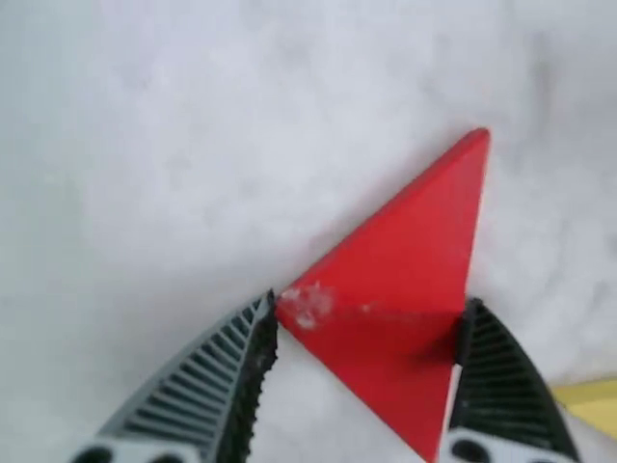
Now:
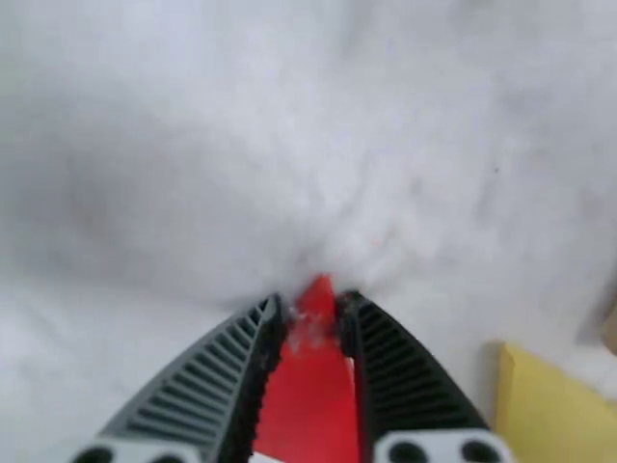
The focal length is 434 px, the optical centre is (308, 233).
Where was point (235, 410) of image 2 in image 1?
on the gripper
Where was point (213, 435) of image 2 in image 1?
on the gripper
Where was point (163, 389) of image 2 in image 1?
on the gripper
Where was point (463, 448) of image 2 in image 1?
on the gripper
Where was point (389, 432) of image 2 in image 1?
on the gripper
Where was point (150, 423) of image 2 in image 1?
on the gripper
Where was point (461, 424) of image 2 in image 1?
on the gripper
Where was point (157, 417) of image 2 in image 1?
on the gripper
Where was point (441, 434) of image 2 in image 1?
on the gripper
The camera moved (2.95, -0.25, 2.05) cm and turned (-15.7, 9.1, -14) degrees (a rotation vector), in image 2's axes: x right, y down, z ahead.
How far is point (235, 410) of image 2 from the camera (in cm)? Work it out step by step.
In image 1: it moves with the camera, so can't triangulate
Depth by eye ≈ 8.7 cm
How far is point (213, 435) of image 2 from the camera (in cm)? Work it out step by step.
In image 1: it moves with the camera, so can't triangulate
Depth by eye ≈ 8.2 cm
